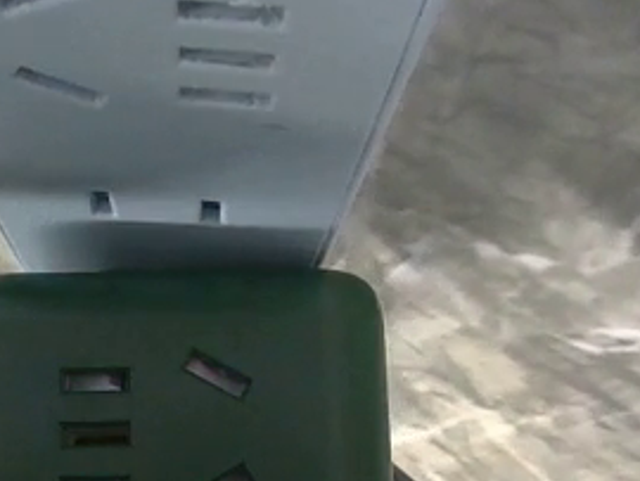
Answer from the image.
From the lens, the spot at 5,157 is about 9.4 centimetres away.
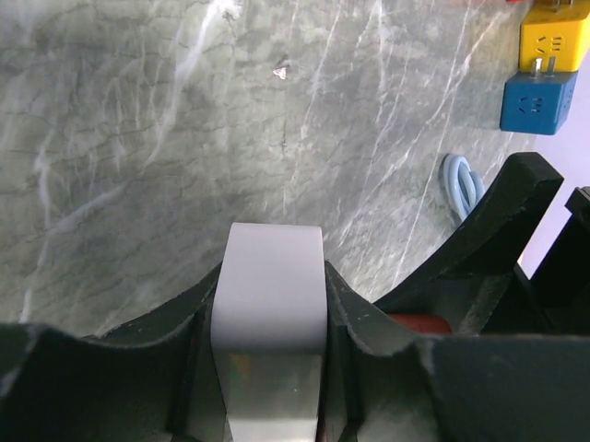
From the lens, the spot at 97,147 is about 12.7 centimetres away.
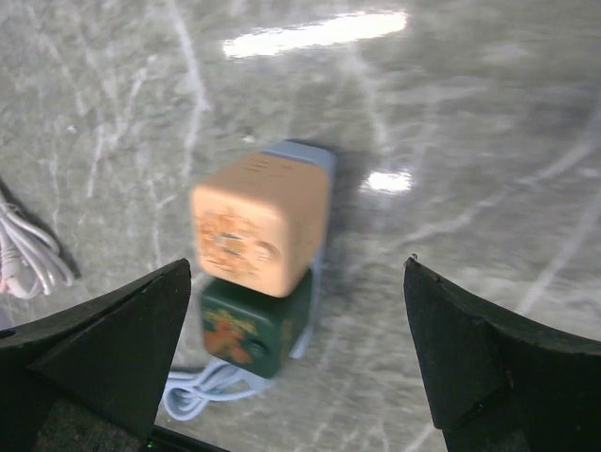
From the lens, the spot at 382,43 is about 19.8 centimetres away.
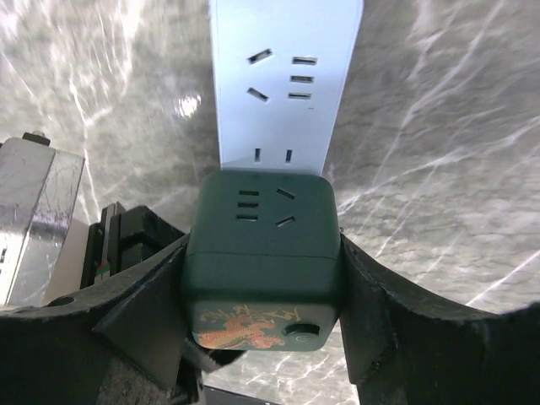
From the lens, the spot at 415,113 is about 16.2 centimetres away.
